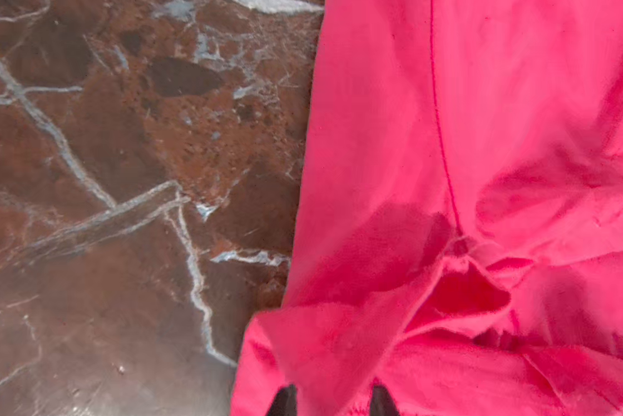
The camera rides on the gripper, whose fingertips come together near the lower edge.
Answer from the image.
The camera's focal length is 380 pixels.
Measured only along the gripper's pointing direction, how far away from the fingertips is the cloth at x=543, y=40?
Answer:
About 13.8 centimetres
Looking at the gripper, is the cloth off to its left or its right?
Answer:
Right
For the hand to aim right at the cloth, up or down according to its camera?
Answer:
Up
